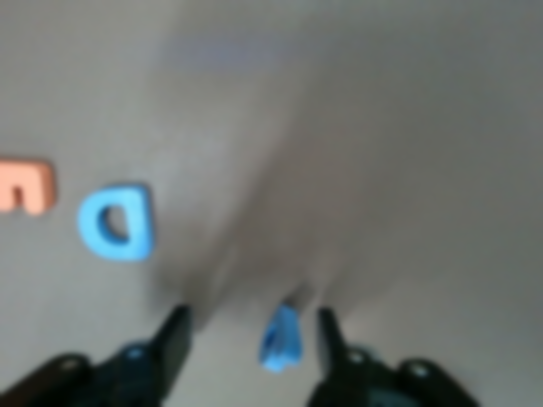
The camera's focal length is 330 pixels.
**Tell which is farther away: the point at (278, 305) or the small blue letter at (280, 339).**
point at (278, 305)

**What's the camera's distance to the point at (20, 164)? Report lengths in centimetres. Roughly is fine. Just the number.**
13

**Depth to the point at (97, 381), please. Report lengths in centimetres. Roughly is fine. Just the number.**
10

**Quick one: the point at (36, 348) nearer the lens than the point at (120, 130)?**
no

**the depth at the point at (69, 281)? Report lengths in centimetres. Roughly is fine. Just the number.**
15

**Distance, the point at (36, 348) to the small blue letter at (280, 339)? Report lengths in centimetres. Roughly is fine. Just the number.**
12

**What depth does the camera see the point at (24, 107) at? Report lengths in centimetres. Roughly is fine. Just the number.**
13

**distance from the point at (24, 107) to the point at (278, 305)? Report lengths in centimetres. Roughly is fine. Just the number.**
14

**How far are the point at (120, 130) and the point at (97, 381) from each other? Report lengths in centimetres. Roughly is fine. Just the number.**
9

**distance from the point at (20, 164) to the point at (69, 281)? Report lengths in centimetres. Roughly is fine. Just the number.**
6

